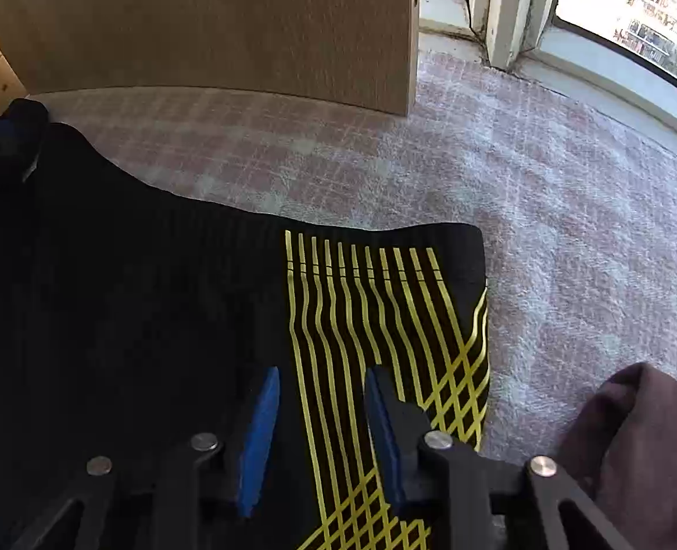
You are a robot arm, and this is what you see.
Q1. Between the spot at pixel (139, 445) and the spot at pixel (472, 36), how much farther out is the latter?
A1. Around 2.5 inches deeper.

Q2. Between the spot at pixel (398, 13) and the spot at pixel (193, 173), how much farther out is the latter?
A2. Around 2.6 inches deeper.

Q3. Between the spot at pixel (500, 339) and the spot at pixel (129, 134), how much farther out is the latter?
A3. Around 3.4 inches deeper.

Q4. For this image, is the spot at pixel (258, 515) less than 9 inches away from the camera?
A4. Yes.

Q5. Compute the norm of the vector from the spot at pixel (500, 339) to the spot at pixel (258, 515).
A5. Looks like 5.3 inches.

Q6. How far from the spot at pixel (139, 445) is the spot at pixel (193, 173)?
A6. ~6.4 inches

